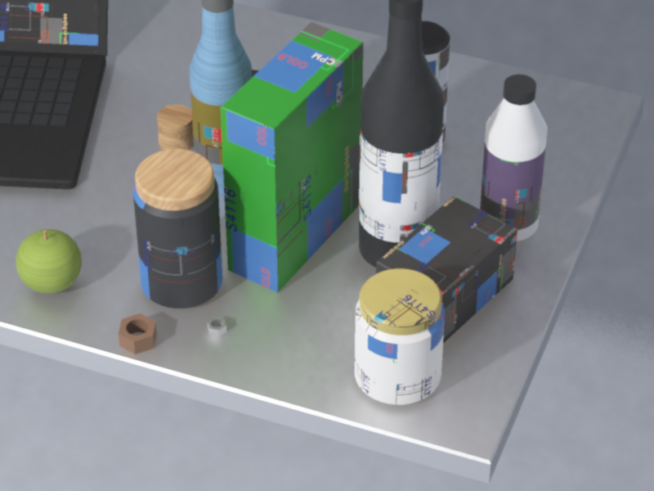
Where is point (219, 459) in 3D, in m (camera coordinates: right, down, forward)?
(-0.142, 0.282, 2.704)

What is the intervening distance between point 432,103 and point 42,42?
53.9 centimetres

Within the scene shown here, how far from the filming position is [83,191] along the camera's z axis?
2.05 meters

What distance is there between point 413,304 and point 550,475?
0.96 m

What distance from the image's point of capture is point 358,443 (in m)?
1.84

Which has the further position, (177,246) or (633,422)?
(633,422)

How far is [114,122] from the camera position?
2.13 m

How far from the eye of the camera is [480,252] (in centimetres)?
188.7

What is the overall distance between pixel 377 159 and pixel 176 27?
45.6 centimetres

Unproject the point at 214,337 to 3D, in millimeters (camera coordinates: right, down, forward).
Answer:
(-104, 85, 1900)

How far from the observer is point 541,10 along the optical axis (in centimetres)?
342.4

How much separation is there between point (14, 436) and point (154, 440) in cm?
18.7

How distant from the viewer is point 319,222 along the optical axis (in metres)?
1.96

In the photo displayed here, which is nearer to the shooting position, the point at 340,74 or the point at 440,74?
the point at 340,74

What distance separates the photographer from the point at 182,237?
185.8 cm

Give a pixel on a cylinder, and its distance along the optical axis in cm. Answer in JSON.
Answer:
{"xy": [175, 128], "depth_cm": 206.8}

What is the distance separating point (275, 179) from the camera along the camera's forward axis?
72.65 inches

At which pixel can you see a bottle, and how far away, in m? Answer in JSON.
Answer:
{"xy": [399, 137], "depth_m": 1.848}

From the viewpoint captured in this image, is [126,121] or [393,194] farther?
[126,121]
